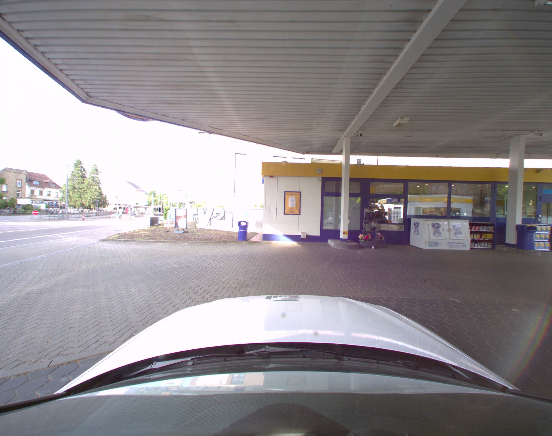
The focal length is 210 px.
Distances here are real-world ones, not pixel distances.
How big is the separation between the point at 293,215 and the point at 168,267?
17.7 feet

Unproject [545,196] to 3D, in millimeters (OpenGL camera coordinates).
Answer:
(11563, 879, -8976)

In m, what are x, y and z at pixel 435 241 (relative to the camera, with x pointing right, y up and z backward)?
(6.22, -0.98, -8.24)

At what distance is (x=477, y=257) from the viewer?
6964mm

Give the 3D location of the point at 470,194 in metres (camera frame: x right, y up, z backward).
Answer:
(12.50, 1.47, -13.52)

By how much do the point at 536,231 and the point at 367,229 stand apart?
7147 mm

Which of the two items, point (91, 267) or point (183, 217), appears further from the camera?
point (183, 217)

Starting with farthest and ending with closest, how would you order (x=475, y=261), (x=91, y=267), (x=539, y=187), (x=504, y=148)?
(x=504, y=148), (x=539, y=187), (x=475, y=261), (x=91, y=267)

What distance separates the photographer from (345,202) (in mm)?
8380

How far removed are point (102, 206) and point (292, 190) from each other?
7969 centimetres

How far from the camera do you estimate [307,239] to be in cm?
934

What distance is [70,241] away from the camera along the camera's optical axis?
458 inches

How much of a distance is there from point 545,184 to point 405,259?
8.54 meters

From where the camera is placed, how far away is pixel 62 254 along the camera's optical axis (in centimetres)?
795

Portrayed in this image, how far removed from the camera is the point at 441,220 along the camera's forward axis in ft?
27.2

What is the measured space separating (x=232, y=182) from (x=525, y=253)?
37451 mm

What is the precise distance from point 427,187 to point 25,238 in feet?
76.8

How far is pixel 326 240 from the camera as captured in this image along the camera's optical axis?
9.30 meters

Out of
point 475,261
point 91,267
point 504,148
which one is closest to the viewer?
point 91,267

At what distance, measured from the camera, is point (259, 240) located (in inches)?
373

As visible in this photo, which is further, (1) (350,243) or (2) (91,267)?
(1) (350,243)

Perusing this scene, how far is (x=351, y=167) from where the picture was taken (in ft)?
30.1

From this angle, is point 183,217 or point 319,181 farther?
point 183,217
